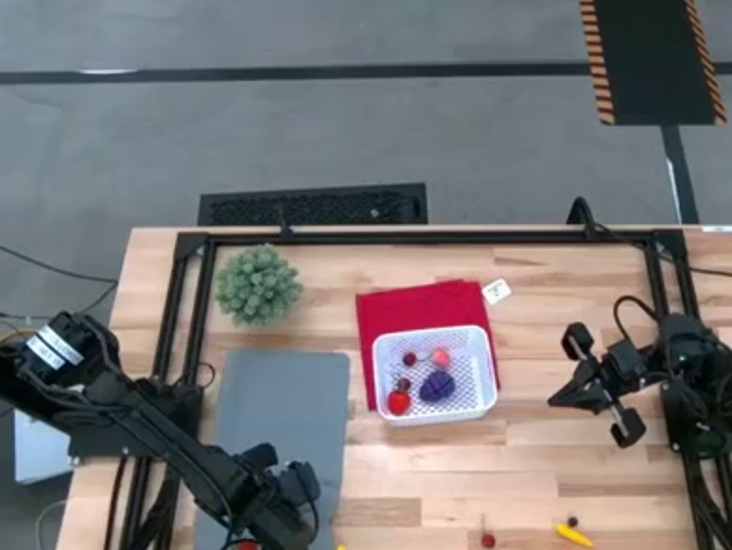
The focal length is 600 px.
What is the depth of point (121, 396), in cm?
65.8
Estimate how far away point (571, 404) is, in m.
0.858
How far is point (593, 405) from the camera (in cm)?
87.3
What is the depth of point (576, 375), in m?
0.864
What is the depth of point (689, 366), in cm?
84.5
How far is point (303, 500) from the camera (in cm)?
86.6
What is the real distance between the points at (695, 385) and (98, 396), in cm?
76.4
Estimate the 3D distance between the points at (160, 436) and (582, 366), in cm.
56.2
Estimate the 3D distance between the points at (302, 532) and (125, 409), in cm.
27.1
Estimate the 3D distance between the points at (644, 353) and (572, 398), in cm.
12.8
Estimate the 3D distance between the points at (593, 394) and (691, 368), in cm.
14.2
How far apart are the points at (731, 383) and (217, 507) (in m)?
0.708
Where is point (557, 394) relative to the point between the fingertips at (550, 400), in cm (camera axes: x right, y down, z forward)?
1.0, -0.8, -0.2
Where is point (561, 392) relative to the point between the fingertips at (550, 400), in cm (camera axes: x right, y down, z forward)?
1.6, -1.1, -0.1
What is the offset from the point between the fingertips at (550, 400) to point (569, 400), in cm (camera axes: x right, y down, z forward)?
2.5, -0.1, -0.8
